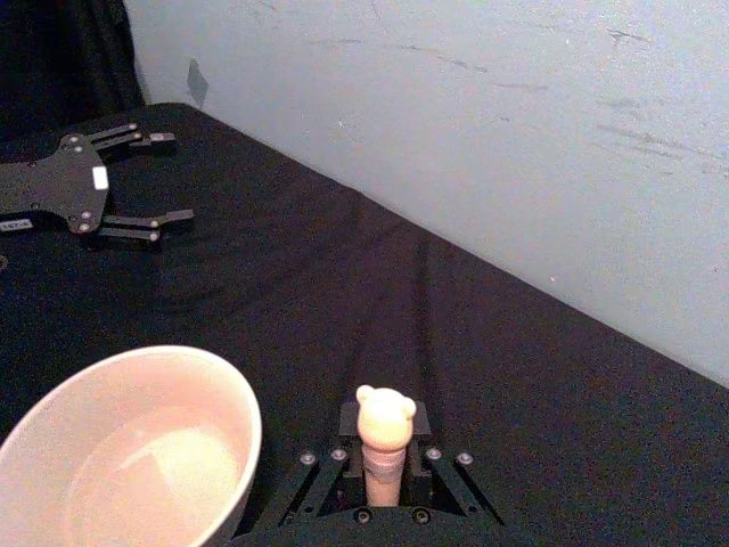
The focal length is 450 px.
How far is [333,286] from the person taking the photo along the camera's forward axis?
1.399 ft

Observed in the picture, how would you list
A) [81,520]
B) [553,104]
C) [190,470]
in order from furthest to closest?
[553,104]
[190,470]
[81,520]

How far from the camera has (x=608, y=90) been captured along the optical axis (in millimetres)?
317

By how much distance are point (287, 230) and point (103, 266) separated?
0.187m

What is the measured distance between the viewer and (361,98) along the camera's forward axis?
48.9cm

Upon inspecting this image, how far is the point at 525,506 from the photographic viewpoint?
10.98 inches

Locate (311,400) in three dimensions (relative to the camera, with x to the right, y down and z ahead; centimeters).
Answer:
(-3.7, 9.4, 33.2)

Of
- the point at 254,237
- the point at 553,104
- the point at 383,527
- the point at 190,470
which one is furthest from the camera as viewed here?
the point at 254,237

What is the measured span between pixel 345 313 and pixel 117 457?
0.200 metres

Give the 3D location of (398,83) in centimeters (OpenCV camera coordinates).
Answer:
(3.6, -18.9, 44.4)

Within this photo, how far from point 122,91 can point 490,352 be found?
832 mm

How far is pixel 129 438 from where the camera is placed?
11.15 inches

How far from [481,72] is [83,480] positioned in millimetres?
410

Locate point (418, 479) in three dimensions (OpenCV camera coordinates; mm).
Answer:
(17, 60, 130)

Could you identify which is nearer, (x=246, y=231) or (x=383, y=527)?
(x=383, y=527)

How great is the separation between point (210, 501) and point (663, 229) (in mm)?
365

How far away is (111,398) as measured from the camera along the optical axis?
10.78 inches

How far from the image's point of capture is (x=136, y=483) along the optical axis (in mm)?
268

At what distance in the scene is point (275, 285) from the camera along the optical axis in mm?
425

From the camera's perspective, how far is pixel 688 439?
0.313 m

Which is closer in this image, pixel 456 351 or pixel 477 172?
pixel 456 351

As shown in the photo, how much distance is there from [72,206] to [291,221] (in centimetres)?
24.1

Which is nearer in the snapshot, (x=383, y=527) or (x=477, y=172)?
(x=383, y=527)
